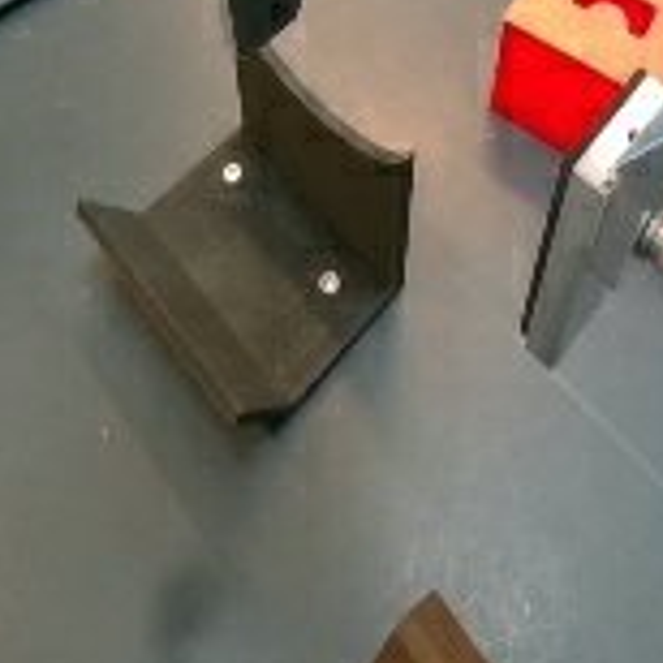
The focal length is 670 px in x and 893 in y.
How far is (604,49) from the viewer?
0.34 metres

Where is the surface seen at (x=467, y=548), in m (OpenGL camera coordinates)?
(0.058, -0.069, -0.288)

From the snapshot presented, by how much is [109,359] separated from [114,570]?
0.08m

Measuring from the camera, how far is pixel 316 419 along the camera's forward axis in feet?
1.03

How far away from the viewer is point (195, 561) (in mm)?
290

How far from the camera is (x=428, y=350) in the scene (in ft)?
1.07

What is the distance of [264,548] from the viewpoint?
29.1 cm

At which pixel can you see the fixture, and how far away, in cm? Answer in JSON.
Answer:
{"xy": [256, 256], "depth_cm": 34.3}

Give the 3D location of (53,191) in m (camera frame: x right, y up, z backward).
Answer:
(-0.152, 0.058, -0.373)

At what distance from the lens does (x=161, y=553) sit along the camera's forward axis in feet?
0.96

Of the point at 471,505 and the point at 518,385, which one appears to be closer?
the point at 471,505

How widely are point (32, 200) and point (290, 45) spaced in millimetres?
166

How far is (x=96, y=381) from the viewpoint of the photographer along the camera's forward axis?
32.5cm

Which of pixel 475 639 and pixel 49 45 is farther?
pixel 49 45

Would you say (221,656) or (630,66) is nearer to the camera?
(221,656)

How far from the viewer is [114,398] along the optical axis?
321 millimetres

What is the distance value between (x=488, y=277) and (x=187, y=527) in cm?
17.3

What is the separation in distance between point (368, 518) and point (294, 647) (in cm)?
5.0
